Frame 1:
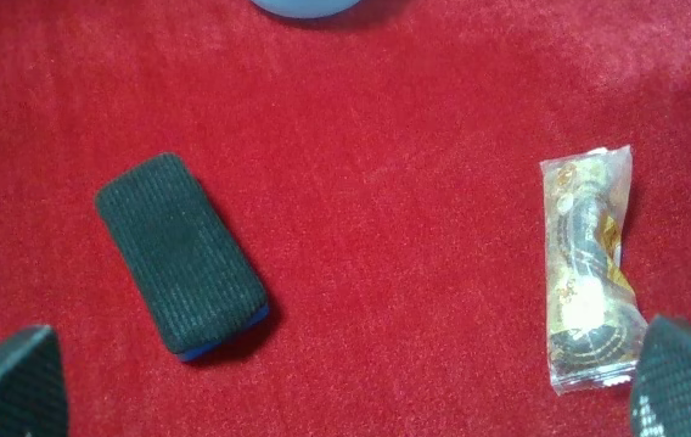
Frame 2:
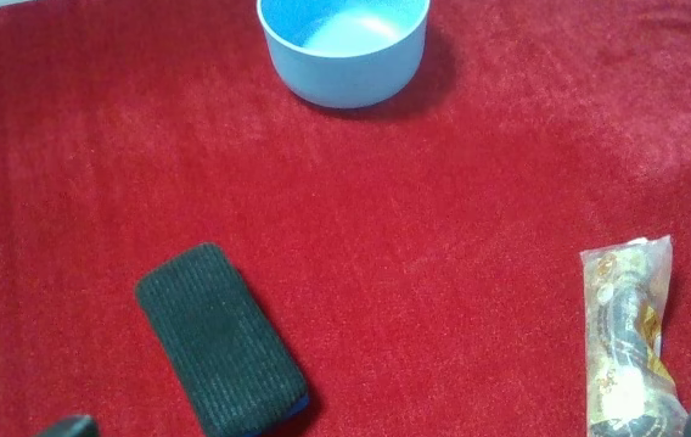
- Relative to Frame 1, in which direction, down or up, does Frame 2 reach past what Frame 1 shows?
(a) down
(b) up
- (b) up
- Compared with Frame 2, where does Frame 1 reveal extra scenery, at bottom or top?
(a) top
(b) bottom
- (b) bottom
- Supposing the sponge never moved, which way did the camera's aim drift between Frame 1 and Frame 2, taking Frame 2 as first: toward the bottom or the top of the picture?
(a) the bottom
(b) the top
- (a) the bottom
